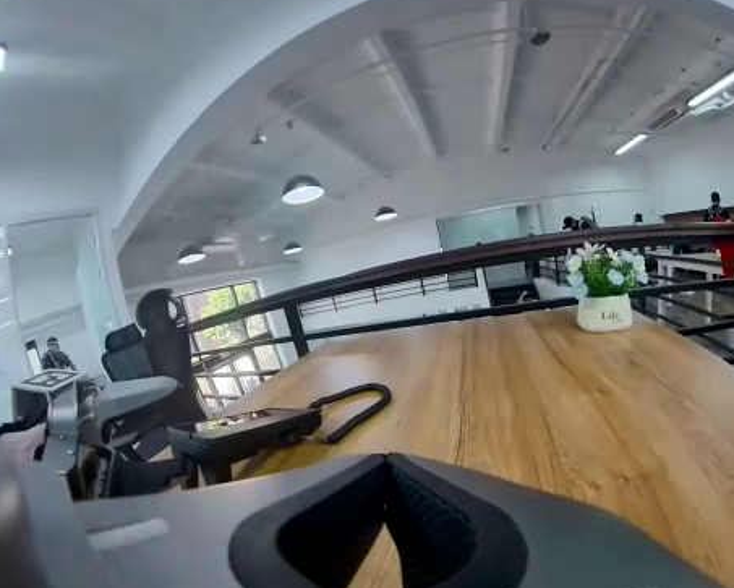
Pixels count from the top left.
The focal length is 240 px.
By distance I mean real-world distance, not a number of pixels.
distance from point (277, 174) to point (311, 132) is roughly 1.28m
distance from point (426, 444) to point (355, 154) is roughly 5.42m
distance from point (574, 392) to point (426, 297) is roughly 6.24m
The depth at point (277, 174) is 4.69m.
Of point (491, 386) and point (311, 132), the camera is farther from point (311, 132).
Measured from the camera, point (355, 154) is 4.77m away.
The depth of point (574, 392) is 0.26m.
